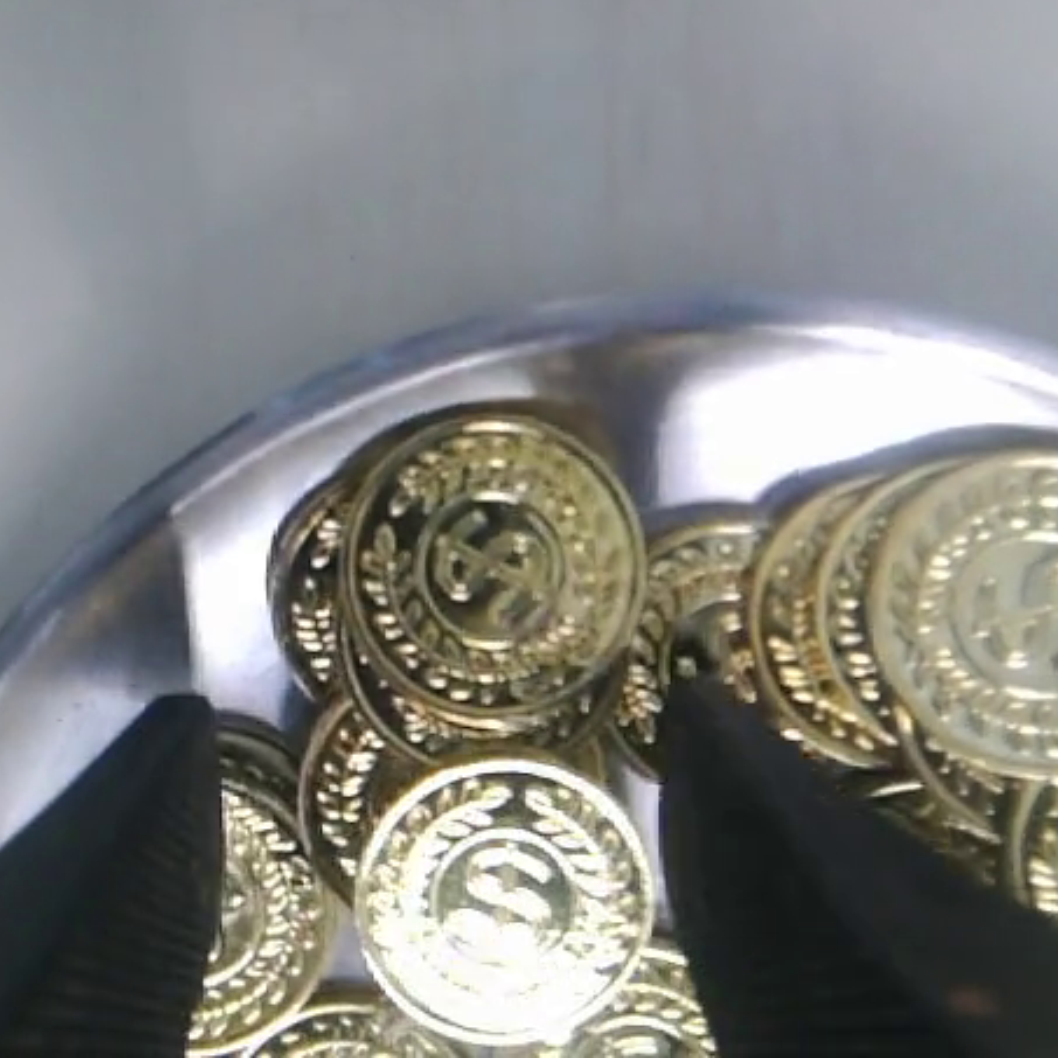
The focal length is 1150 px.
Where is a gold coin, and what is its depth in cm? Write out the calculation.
Location: (1019, 603)
Edges: (1019, 451), (1019, 774)
Size in the image = 774 - 451 = 323 px
True size ≈ 3.4 cm
Depth = focal length · true size / size in the image = 1150 · 3.4 / 323 = 12.1 cm
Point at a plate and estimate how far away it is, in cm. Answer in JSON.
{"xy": [729, 398], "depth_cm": 12.9}
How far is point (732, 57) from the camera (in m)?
0.139
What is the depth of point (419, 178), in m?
0.142
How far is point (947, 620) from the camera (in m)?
0.124
